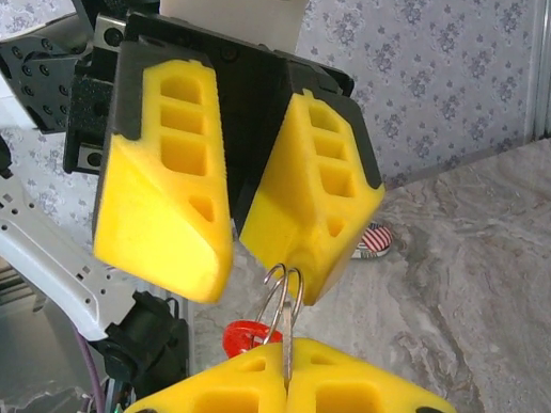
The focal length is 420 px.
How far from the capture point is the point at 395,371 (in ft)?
1.61

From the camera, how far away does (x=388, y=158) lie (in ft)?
2.66

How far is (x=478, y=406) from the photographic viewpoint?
1.428 feet

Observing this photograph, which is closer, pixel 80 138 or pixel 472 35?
pixel 80 138

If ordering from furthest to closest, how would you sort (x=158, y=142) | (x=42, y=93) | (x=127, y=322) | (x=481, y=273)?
(x=481, y=273) > (x=127, y=322) > (x=42, y=93) > (x=158, y=142)

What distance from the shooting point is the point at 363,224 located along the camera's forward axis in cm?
10.7

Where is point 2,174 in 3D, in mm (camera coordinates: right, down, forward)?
(-271, -32, 415)

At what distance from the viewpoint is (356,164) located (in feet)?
0.39

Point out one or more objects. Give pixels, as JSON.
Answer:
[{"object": "keyring", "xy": [285, 305]}]

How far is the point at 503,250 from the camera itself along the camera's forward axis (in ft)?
1.94

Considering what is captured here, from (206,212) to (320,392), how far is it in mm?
42

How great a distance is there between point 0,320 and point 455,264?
2.585 feet

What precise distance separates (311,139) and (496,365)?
46.5cm

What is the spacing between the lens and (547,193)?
659 mm

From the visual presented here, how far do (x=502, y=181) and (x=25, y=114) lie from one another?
0.71 m

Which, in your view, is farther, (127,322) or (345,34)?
(345,34)

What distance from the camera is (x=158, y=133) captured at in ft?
0.31

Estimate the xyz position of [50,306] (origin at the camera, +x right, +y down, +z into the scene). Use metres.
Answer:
(-0.409, 0.183, 0.760)
